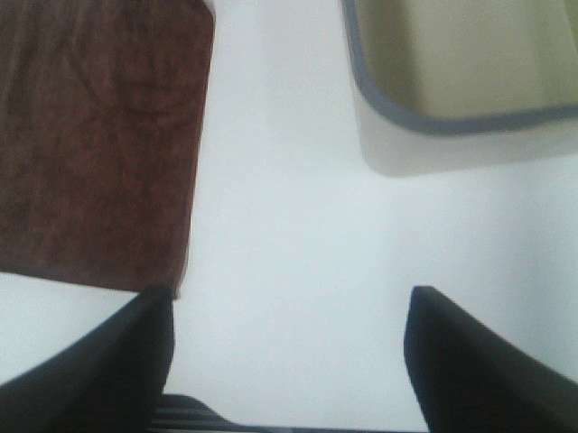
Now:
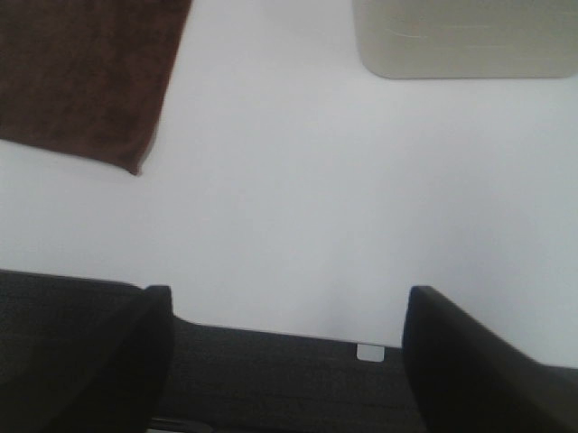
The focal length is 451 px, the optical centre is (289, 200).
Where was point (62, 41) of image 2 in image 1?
[94, 177]
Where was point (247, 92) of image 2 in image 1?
[264, 208]
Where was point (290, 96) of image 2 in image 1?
[303, 208]
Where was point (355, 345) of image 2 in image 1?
out of view
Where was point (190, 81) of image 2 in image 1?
[211, 203]
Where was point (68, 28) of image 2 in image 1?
[96, 162]
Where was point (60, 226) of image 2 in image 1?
hidden
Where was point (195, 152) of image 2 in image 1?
[224, 276]
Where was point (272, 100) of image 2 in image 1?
[287, 214]
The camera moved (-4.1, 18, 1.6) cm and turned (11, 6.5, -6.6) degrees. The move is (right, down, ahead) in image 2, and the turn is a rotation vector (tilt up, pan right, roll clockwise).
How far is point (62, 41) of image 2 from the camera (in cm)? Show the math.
In image 1: (94, 177)
Lens distortion: small
Without the rotation = (94, 177) rotated by (-11, -6.5, 6.6) degrees = (28, 238)
Disparity in y = 238 - 41 = 197 px
Pixels from centre = 238 - 200 = 38 px
Depth = (focal length * move down - pixels from centre * move ahead) / disparity = (451 * 18 - 38 * 1.6) / 197 = (8118 - 60.8) / 197 = 8057.2 / 197 = 40.9 cm
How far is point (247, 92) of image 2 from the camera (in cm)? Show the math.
In image 1: (264, 208)
Lens distortion: small
Without the rotation = (264, 208) rotated by (-11, -6.5, 6.6) degrees = (205, 290)
Disparity in y = 290 - 92 = 198 px
Pixels from centre = 290 - 200 = 90 px
Depth = (focal length * move down - pixels from centre * move ahead) / disparity = (451 * 18 - 90 * 1.6) / 198 = (8118 - 144) / 198 = 7974 / 198 = 40.3 cm
